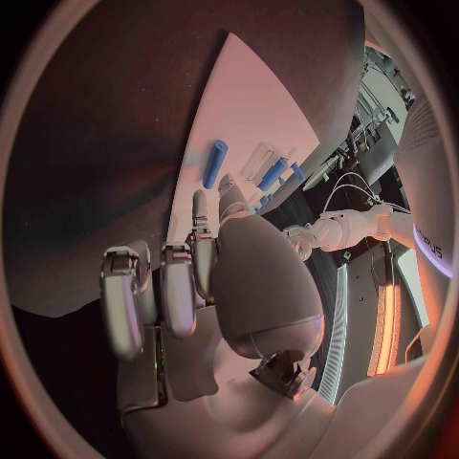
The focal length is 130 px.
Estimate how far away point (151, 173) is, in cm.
10.6
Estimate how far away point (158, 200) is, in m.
0.140
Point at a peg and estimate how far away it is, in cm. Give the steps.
Pixel: (214, 163)
Endpoints: (205, 188), (222, 141)
Size in pixels = sqrt((222 - 205)**2 + (188 - 141)**2) = 50 px
True size ~ 4.9 cm
Depth = focal length * true size / size in pixels = 130 * 4.9 / 50 = 12.7 cm
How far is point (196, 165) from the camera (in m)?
0.131
